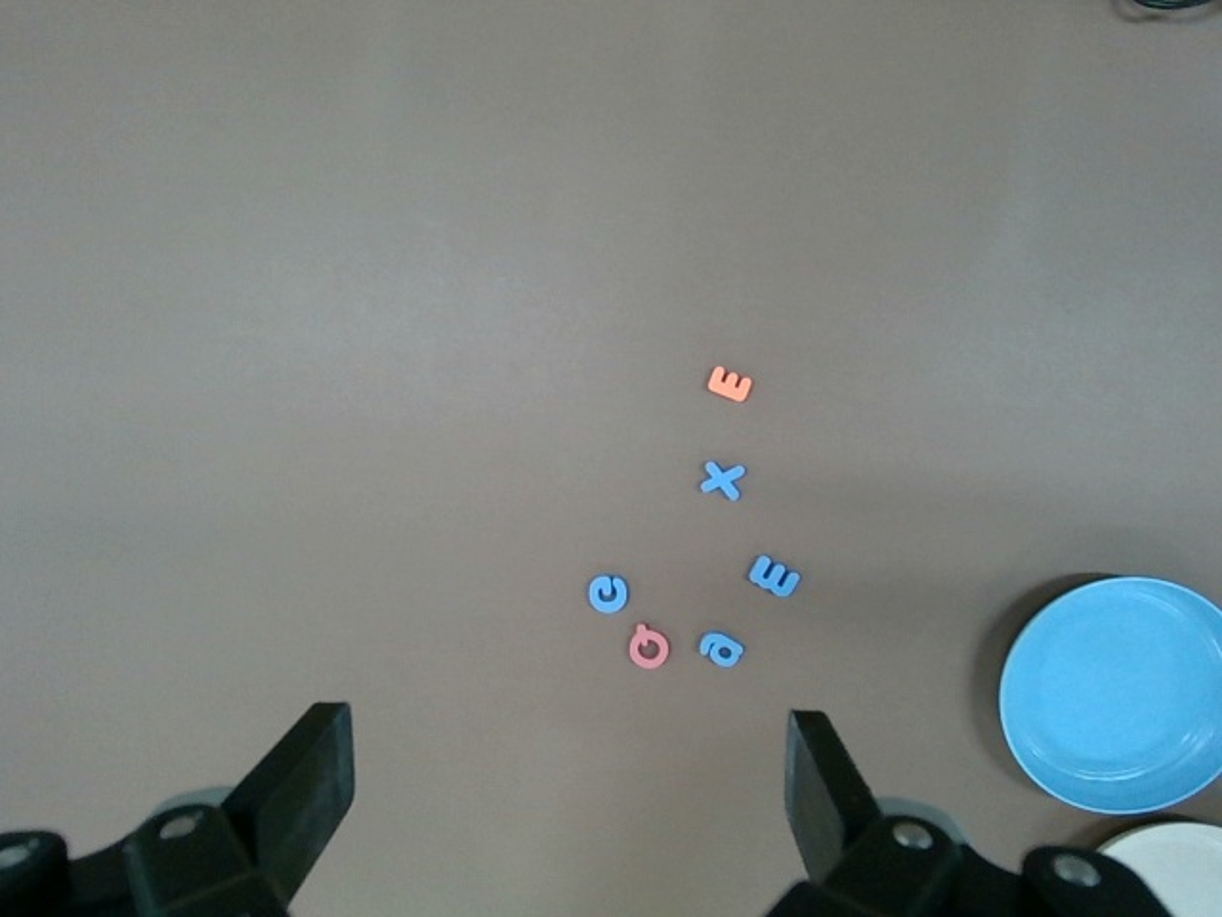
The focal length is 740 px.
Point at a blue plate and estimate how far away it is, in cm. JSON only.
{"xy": [1114, 673], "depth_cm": 60.6}
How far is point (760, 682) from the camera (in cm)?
63.0
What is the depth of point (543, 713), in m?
0.643
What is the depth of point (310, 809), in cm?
13.0
